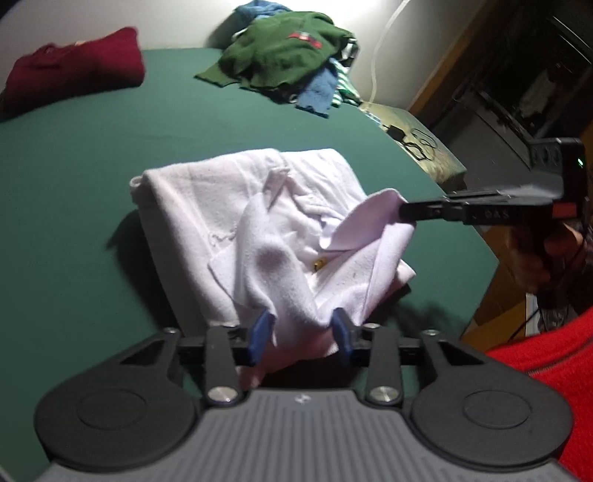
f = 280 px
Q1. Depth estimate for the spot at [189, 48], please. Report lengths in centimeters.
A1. 51.4 cm

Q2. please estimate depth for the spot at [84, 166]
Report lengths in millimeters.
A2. 221 mm

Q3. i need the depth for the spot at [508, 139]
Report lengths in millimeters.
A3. 1925 mm

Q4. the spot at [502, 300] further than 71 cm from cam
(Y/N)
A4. Y

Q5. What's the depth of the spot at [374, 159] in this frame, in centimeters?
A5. 46.7 cm

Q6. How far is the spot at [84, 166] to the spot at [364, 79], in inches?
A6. 43.7 in

